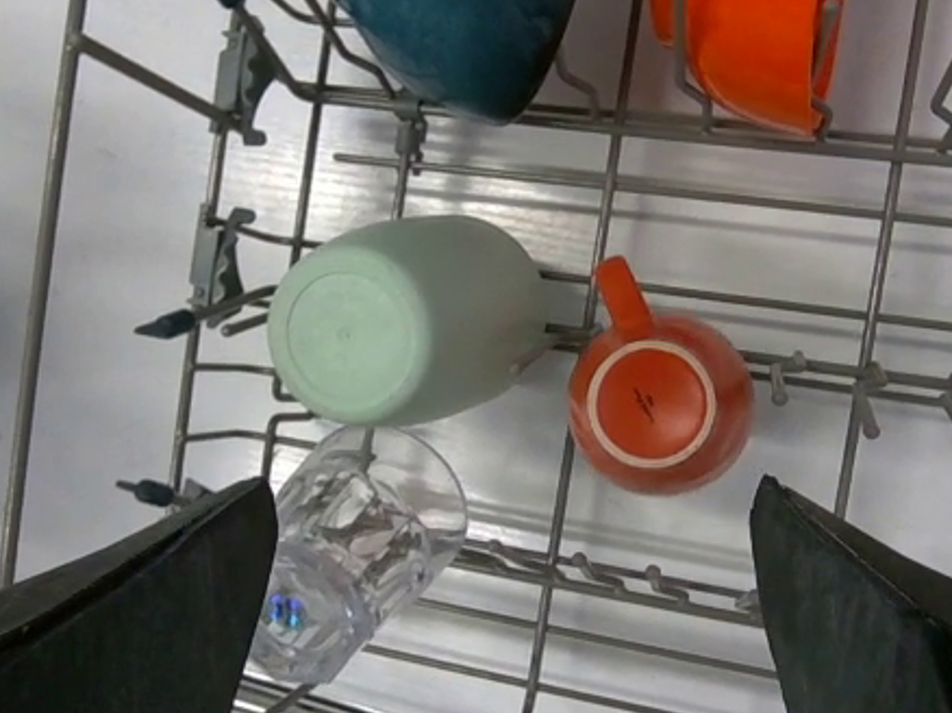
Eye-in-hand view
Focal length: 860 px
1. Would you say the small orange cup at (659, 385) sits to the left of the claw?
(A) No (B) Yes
A
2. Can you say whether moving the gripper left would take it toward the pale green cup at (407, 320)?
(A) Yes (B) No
A
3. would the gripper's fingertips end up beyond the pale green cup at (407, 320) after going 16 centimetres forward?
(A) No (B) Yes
B
